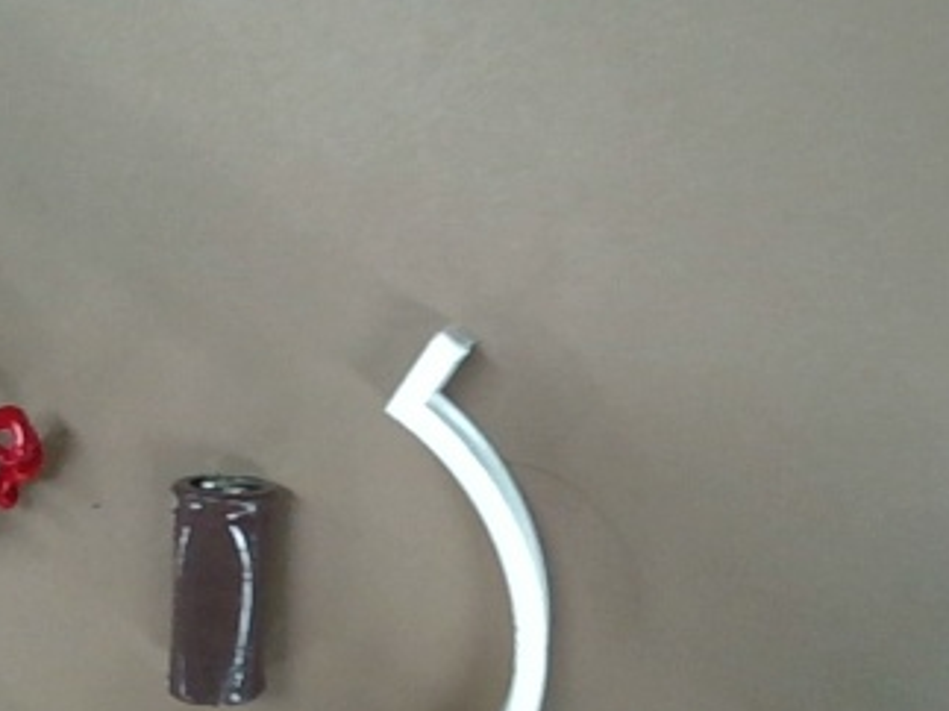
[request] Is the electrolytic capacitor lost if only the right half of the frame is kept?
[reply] yes
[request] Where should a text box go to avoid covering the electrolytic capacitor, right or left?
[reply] right
